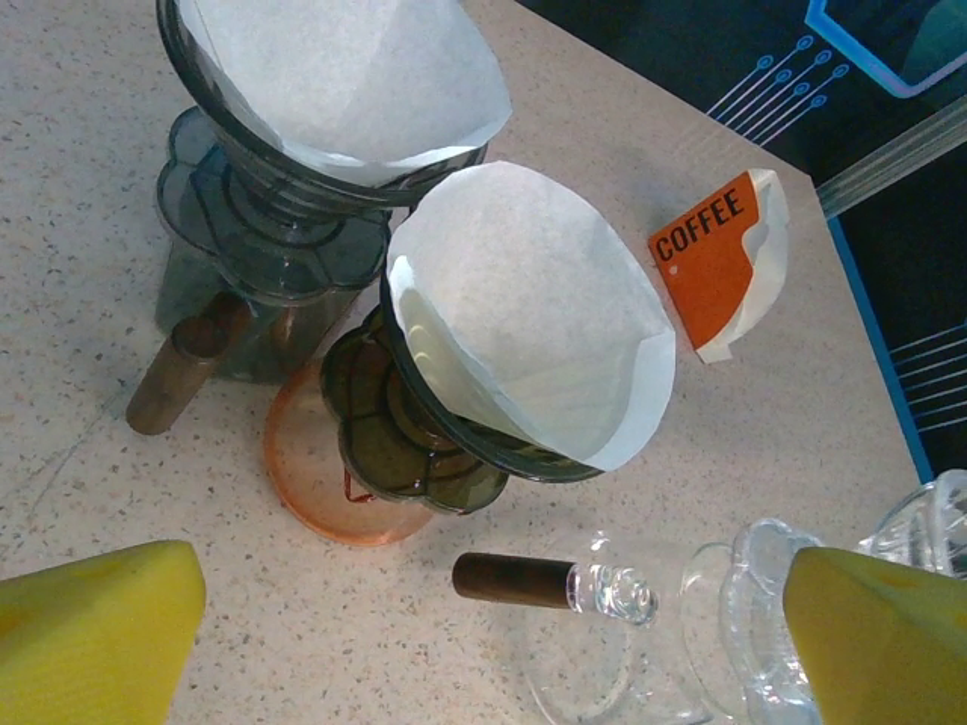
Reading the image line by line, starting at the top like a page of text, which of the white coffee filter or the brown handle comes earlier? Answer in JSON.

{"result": "the white coffee filter"}

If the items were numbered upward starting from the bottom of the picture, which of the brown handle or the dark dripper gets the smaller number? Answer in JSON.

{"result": "the brown handle"}

